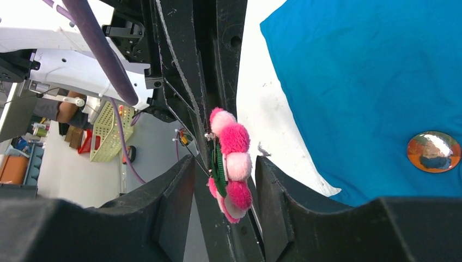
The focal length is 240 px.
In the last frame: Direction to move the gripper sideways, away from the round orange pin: left.
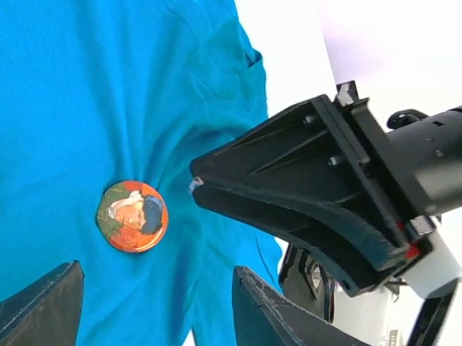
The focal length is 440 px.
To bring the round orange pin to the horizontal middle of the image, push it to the right.
